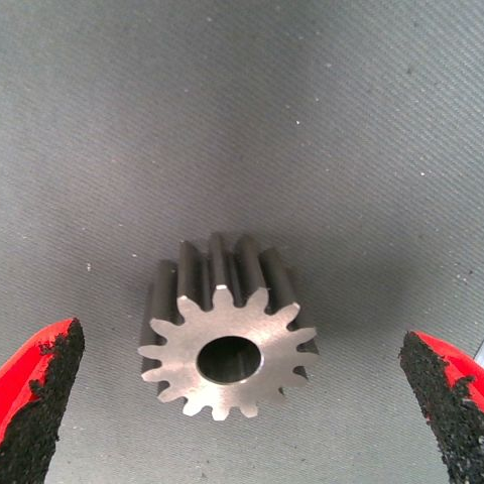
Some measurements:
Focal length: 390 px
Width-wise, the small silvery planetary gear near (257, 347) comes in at 3.8 cm.
